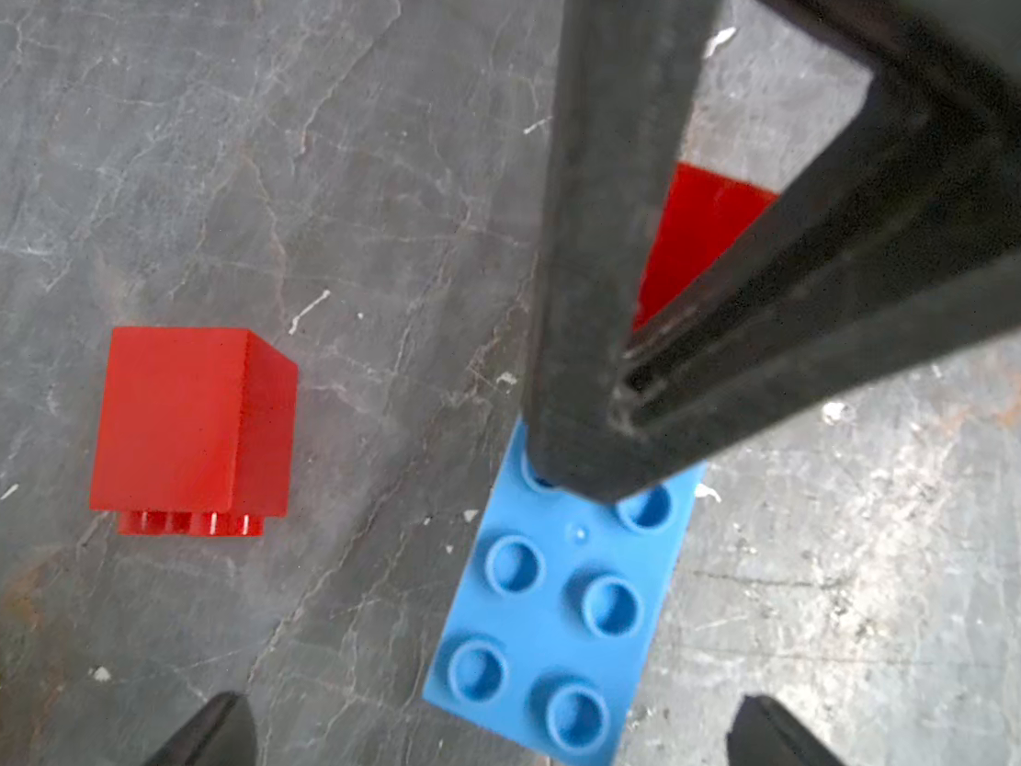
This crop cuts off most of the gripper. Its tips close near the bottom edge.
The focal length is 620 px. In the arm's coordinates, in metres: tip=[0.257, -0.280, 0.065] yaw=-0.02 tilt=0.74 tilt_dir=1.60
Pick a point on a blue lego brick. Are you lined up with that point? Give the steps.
Blue lego brick: at (559, 608)
Going straight down, the gripper lands at: (496, 749)
Error right in the image ≈ 0.010 m
Error up in the image ≈ 0.019 m
Image right, in the arm's axes = (cos(yaw), sin(yaw)) = (cos(-0.02), sin(-0.02)) = (1.000, -0.020)
Image up, in the arm's axes = (-sin(yaw), cos(yaw)) = (0.020, 1.000)
Move = error right * image right + error up * image up = 0.010 * (1.000, -0.020) + 0.019 * (0.020, 1.000) = (0.010, 0.019) m
New position = tip + move = (0.257, -0.280) + (0.010, 0.019) = (0.267, -0.261) m
Length of the move = sqrt(0.010^2 + 0.019^2) = 0.021 m
Lined up (within 0.02 m)? 0.021 >= 0.02, so no
